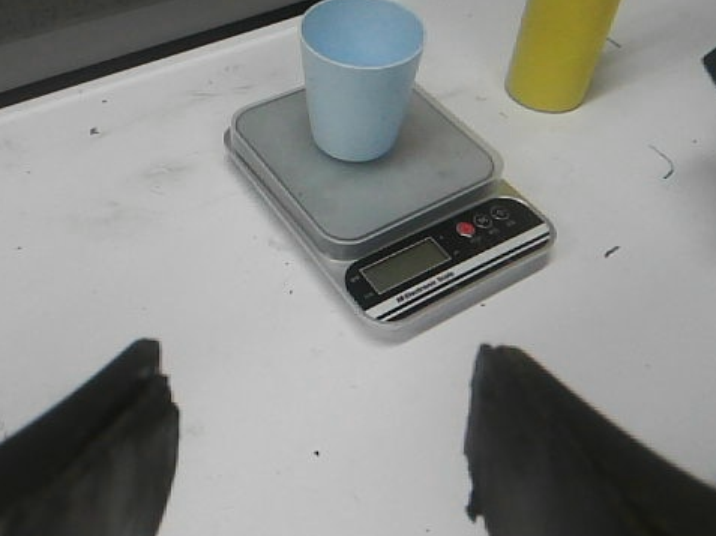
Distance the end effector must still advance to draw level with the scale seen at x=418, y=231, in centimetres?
~33.0 cm

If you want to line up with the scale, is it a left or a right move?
Right

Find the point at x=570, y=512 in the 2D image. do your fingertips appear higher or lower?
Higher

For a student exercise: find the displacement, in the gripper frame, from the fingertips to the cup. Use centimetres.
Right: 2.5 cm, up: 1.9 cm, forward: 37.8 cm

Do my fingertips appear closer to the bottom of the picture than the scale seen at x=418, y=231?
Yes

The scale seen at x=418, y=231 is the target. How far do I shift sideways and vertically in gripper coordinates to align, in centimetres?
Right: 5.9 cm, down: 9.1 cm

